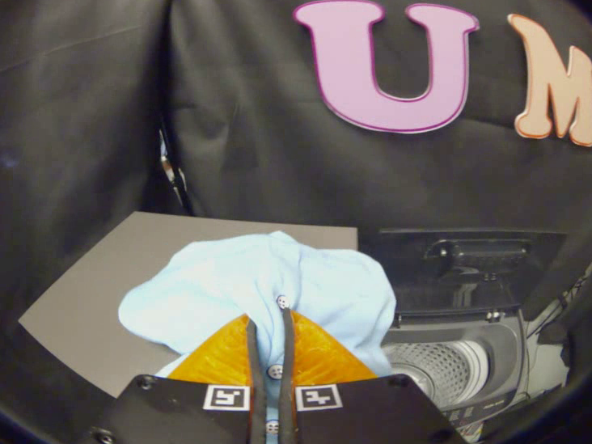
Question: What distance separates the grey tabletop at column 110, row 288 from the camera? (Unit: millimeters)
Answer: ~267 millimeters

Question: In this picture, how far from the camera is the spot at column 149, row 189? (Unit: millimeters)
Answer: ~468 millimeters

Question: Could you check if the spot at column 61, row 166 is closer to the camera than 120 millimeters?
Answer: nope

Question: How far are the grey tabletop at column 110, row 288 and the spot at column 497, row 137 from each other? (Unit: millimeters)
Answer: ~680 millimeters

